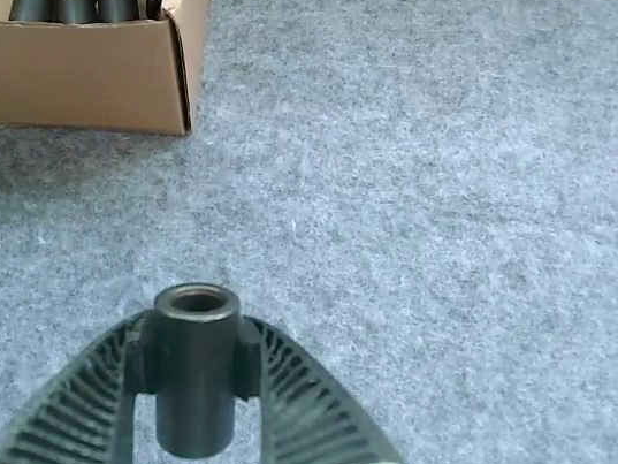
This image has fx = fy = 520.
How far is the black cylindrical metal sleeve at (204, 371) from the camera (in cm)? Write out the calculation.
True size: about 1.6 cm
Edge pixels: (158, 371), (233, 371)
Size in the image = 233 - 158 = 75 px
Depth = focal length * true size / size in the image = 520 * 1.6 / 75 = 11.1 cm
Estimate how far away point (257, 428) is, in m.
0.178
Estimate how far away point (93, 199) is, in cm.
21.4
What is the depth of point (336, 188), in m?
0.209
